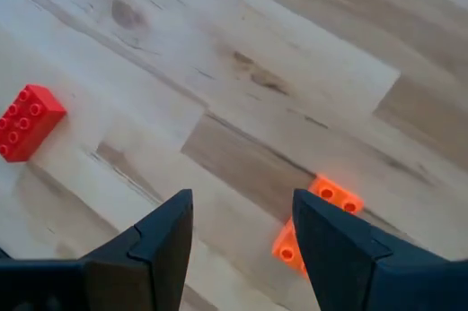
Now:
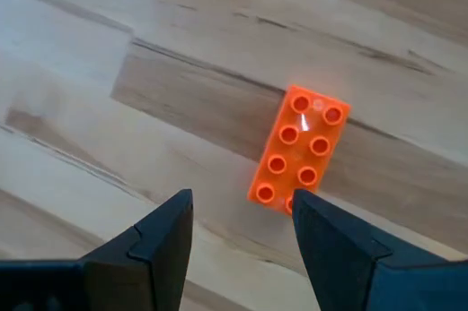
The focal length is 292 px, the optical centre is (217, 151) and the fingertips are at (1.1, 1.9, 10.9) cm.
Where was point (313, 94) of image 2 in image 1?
[337, 189]
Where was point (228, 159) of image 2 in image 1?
[262, 217]
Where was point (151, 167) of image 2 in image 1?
[200, 209]
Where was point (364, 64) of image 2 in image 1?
[382, 168]
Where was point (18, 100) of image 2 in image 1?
[108, 137]
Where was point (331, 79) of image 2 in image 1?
[354, 175]
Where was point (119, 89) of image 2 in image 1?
[188, 146]
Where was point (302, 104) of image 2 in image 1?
[327, 194]
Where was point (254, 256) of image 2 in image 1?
[269, 298]
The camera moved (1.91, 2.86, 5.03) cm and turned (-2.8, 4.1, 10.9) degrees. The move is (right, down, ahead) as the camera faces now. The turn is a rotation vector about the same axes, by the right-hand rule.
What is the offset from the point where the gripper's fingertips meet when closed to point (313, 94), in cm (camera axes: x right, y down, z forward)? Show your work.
Same point in image 1: (337, 189)
Lens distortion: small
Without the rotation = (337, 189) rotated by (2.8, -4.1, -10.9) degrees = (316, 153)
Disparity in y = 153 - 94 = 59 px
Pixels from centre = 153 - 151 = 2 px
Depth = (focal length * move down - pixels from centre * move ahead) / disparity = (292 * 2.86 - 2 * 5.03) / 59 = (835.12 - 10.06) / 59 = 825.06 / 59 = 14.0 cm
Right of the camera = (x - centre x) * depth / focal length = (313 - 217) * 14.0 / 292 = 4.6 cm
Down from the camera = (y - centre y) * depth / focal length = (94 - 151) * 14.0 / 292 = -2.7 cm
From the fingertips = (right, down, depth) - fingertips = (4.6, -2.7, 14.0) - (1.1, 1.9, 10.9) = (3.5, -4.6, 3.1) cm
Between the fingers? no
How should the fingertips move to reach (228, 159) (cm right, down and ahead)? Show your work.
Same point in image 1: (262, 217)
Lens distortion: small
Without the rotation = (262, 217) rotated by (2.8, -4.1, -10.9) degrees = (251, 194)
Disparity in y = 194 - 159 = 35 px
Pixels from centre = 194 - 151 = 43 px
Depth = (focal length * move down - pixels from centre * move ahead) / disparity = (292 * 2.86 - 43 * 5.03) / 35 = (835.12 - 216.29) / 35 = 618.83 / 35 = 17.7 cm
Right of the camera = (x - centre x) * depth / focal length = (228 - 217) * 17.7 / 292 = 0.7 cm
Down from the camera = (y - centre y) * depth / focal length = (159 - 151) * 17.7 / 292 = 0.5 cm
From the fingertips = (right, down, depth) - fingertips = (0.7, 0.5, 17.7) - (1.1, 1.9, 10.9) = (-0.4, -1.4, 6.8) cm
Between the fingers? no
